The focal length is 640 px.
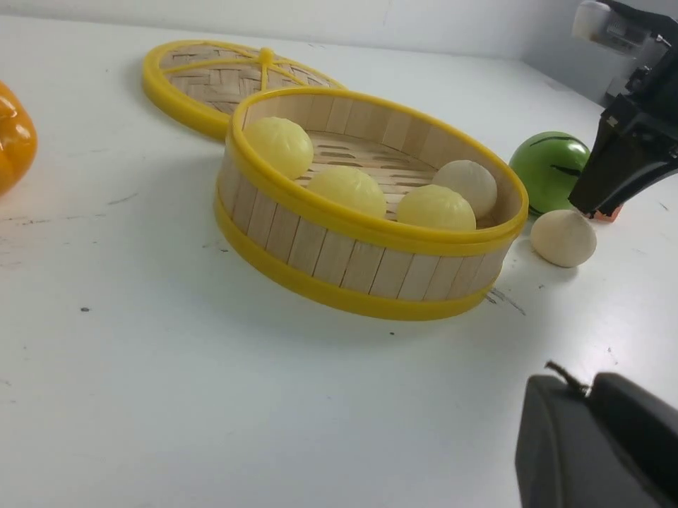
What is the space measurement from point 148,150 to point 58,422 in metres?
0.269

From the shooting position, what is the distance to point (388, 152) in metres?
0.557

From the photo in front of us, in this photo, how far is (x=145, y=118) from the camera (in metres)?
0.540

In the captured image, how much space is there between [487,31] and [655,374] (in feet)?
2.474

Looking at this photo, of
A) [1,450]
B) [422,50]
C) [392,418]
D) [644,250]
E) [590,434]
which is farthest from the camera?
[422,50]

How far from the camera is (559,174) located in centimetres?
55.7

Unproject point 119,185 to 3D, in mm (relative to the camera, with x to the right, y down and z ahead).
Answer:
(-153, -47, 443)

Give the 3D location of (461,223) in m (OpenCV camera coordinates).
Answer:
(0.081, -0.020, 0.423)

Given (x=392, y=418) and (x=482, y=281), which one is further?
(x=482, y=281)

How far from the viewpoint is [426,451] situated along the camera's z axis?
324 millimetres

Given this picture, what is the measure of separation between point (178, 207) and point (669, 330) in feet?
1.243

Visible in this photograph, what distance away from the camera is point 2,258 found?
1.154ft

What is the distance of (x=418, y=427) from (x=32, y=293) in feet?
0.708

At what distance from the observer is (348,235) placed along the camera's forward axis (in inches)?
14.76

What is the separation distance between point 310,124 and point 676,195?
1.570ft

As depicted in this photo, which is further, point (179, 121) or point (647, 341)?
point (179, 121)

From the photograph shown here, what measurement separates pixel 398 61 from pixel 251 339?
0.660 m

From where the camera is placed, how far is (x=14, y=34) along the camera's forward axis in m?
0.608

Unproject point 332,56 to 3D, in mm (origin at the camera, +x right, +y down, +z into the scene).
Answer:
(-8, -260, 843)

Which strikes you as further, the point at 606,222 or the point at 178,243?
the point at 606,222

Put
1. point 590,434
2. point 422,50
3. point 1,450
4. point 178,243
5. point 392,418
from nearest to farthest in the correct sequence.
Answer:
point 590,434, point 1,450, point 392,418, point 178,243, point 422,50

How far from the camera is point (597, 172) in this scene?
19.11 inches

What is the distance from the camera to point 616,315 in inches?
19.25
